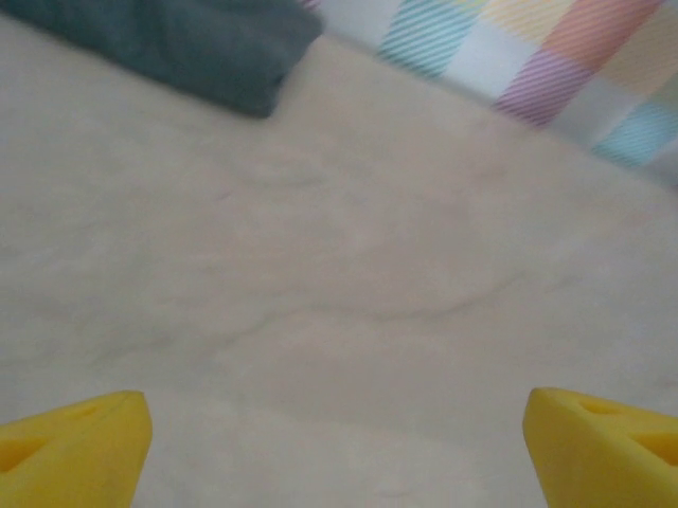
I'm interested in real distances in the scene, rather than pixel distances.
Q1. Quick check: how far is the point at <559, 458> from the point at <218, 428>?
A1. 0.168 m

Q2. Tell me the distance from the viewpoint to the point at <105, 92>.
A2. 0.304 m

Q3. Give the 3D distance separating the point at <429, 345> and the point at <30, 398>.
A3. 0.225 m

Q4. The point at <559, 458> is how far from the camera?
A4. 0.081 m

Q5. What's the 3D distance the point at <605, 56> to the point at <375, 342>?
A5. 0.483 m

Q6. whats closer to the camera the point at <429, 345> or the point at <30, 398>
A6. the point at <30, 398>

